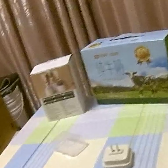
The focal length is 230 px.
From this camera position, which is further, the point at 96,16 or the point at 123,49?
the point at 96,16

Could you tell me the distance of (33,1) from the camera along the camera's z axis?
1628 mm

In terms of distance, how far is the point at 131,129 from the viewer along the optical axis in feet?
2.00

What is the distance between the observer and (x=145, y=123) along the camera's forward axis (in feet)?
2.02

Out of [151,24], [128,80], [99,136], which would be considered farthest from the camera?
[151,24]

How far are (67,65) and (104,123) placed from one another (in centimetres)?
20.5

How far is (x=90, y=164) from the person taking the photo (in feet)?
1.73

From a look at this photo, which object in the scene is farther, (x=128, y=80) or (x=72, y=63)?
(x=72, y=63)

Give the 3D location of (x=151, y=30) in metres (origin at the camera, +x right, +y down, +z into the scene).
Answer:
(0.415, -0.358, 1.474)

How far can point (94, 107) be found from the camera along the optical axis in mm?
792

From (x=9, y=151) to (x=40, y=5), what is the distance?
1.19m

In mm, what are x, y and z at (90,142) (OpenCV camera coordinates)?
(18, 152, 612)

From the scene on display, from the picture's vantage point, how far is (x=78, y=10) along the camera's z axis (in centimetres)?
154.5

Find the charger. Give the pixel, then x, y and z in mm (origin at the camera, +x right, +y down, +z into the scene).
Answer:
(117, 159), at (69, 155, 472)

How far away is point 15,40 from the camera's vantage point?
67.71 inches

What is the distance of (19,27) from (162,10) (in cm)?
99.9

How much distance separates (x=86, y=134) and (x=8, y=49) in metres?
1.33

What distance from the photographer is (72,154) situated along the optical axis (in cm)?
58.5
